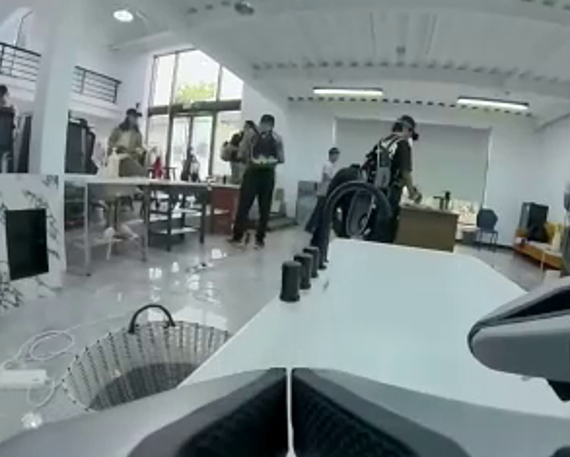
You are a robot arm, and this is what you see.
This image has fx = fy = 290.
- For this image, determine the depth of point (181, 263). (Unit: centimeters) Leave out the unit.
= 274.3
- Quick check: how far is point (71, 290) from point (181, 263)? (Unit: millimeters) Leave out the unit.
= 1097
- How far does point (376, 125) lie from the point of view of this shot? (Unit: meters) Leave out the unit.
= 4.820
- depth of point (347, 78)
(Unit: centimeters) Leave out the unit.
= 433.4
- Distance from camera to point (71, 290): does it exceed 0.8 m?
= Yes
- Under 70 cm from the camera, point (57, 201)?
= No
